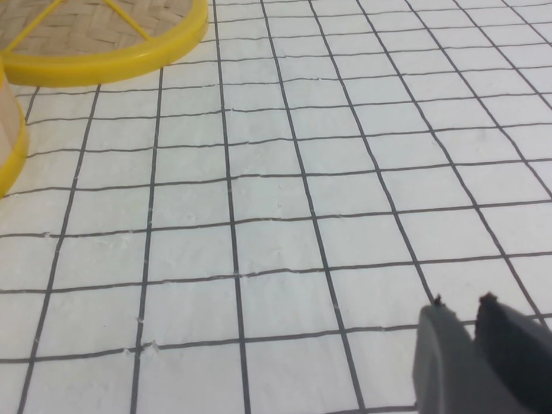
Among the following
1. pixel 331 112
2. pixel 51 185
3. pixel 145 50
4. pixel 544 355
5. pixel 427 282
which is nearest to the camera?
pixel 544 355

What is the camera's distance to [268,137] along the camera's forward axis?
371mm

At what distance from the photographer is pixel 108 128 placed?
37.9 centimetres

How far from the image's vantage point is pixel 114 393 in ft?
0.749

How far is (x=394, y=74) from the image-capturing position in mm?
436

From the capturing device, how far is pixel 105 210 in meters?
0.315

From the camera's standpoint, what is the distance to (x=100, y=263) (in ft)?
0.932

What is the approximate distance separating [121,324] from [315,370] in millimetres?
95

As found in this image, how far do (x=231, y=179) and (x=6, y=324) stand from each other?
0.496 feet

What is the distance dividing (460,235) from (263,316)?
121mm

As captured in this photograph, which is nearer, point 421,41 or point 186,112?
point 186,112

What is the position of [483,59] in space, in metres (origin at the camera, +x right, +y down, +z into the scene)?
(0.171, -0.122, 0.454)

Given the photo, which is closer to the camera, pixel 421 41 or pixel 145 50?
pixel 145 50

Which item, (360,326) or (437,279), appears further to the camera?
(437,279)

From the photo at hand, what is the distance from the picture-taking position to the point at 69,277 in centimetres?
27.7

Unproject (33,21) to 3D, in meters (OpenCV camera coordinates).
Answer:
(-0.204, -0.156, 0.449)

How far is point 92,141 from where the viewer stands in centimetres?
36.8

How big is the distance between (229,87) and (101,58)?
10.4 centimetres

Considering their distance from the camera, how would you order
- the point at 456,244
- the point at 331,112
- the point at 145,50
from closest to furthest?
the point at 456,244 < the point at 331,112 < the point at 145,50

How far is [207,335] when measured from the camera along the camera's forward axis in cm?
25.0

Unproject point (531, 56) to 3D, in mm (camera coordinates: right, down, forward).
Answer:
(211, -125, 457)

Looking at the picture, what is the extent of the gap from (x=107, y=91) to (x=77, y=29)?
66 mm

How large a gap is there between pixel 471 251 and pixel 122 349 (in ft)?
0.611
